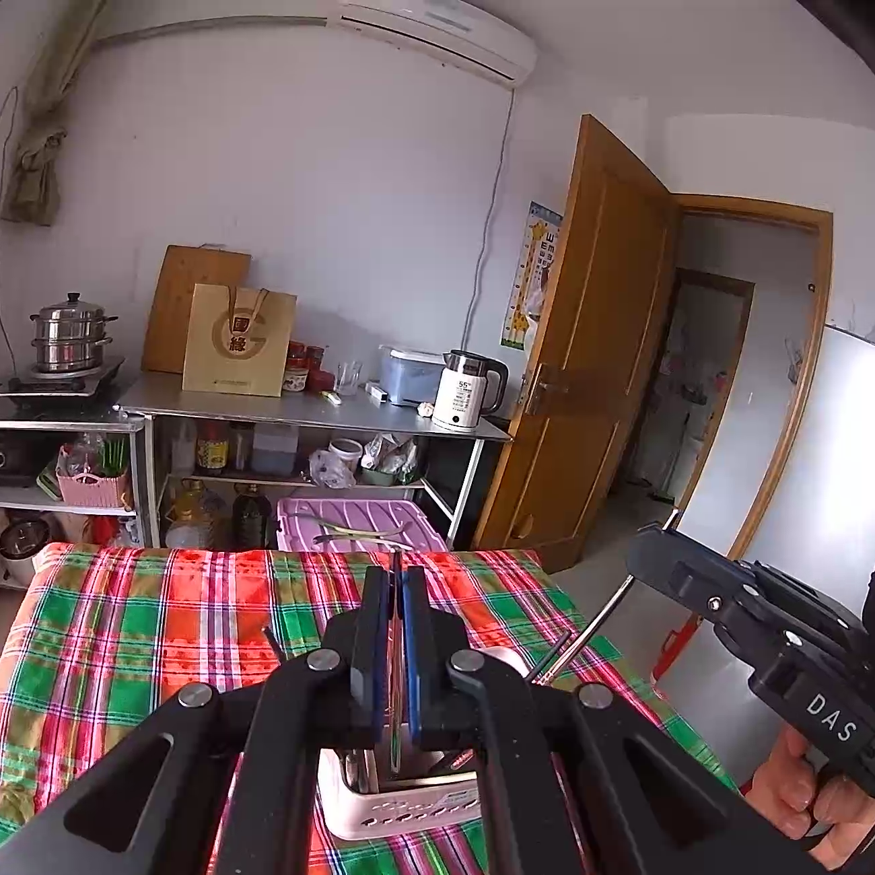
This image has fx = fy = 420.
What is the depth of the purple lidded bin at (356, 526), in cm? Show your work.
Physical span ≈ 54.2 cm
Edge pixels: (277, 524), (431, 526)
Span in pixels = √((431 − 277)² + (526 − 524)²) = 154 px
Distance from the camera = focal length × physical span ÷ span in pixels = 420 × 54.2 ÷ 154 = 147.8 cm
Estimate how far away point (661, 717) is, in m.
0.375
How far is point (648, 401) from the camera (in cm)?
300.9
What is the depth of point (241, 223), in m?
1.161
